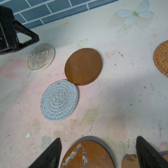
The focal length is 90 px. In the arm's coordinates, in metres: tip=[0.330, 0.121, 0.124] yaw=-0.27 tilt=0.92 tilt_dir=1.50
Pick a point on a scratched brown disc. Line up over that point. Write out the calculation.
Scratched brown disc: at (87, 155)
Where the gripper would land: (111, 137)
Gap right in the picture ~ -0.047 m
Gap up in the picture ~ -0.030 m
Picture right, in the arm's axes = (cos(yaw), sin(yaw)) = (cos(-0.27), sin(-0.27)) = (0.964, -0.267)
Picture up, in the arm's axes = (-sin(yaw), cos(yaw)) = (0.267, 0.964)
Move = gap right * picture right + gap up * picture up = -0.047 * (0.964, -0.267) + (-0.030) * (0.267, 0.964) = (-0.053, -0.016) m
Goal = tip + move = (0.330, 0.121) + (-0.053, -0.016) = (0.277, 0.105) m
Length of the move = sqrt((-0.053)**2 + (-0.016)**2) = 0.055 m
Already lined up (within 0.02 m)? 0.055 >= 0.02, so no
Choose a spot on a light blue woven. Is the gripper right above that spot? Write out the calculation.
Light blue woven: at (60, 100)
Where the gripper would land: (111, 137)
Gap right in the picture ~ -0.127 m
Gap up in the picture ~ 0.082 m
Picture right, in the arm's axes = (cos(yaw), sin(yaw)) = (cos(-0.27), sin(-0.27)) = (0.964, -0.267)
Picture up, in the arm's axes = (-sin(yaw), cos(yaw)) = (0.267, 0.964)
Move = gap right * picture right + gap up * picture up = -0.127 * (0.964, -0.267) + 0.082 * (0.267, 0.964) = (-0.101, 0.113) m
Goal = tip + move = (0.330, 0.121) + (-0.101, 0.113) = (0.229, 0.234) m
Length of the move = sqrt((-0.101)**2 + 0.113**2) = 0.152 m
Lined up (within 0.02 m)? 0.152 >= 0.02, so no
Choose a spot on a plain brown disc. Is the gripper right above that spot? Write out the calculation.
Plain brown disc: at (83, 66)
Where the gripper would land: (111, 137)
Gap right in the picture ~ -0.064 m
Gap up in the picture ~ 0.166 m
Picture right, in the arm's axes = (cos(yaw), sin(yaw)) = (cos(-0.27), sin(-0.27)) = (0.964, -0.267)
Picture up, in the arm's axes = (-sin(yaw), cos(yaw)) = (0.267, 0.964)
Move = gap right * picture right + gap up * picture up = -0.064 * (0.964, -0.267) + 0.166 * (0.267, 0.964) = (-0.017, 0.177) m
Goal = tip + move = (0.330, 0.121) + (-0.017, 0.177) = (0.313, 0.298) m
Length of the move = sqrt((-0.017)**2 + 0.177**2) = 0.178 m
Lined up (within 0.02 m)? 0.178 >= 0.02, so no
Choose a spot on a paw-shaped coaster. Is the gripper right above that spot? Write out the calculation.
Paw-shaped coaster: at (130, 161)
Where the gripper would land: (111, 137)
Gap right in the picture ~ 0.032 m
Gap up in the picture ~ -0.037 m
Picture right, in the arm's axes = (cos(yaw), sin(yaw)) = (cos(-0.27), sin(-0.27)) = (0.964, -0.267)
Picture up, in the arm's axes = (-sin(yaw), cos(yaw)) = (0.267, 0.964)
Move = gap right * picture right + gap up * picture up = 0.032 * (0.964, -0.267) + (-0.037) * (0.267, 0.964) = (0.021, -0.044) m
Goal = tip + move = (0.330, 0.121) + (0.021, -0.044) = (0.351, 0.077) m
Length of the move = sqrt(0.021**2 + (-0.044)**2) = 0.049 m
Lined up (within 0.02 m)? 0.049 >= 0.02, so no
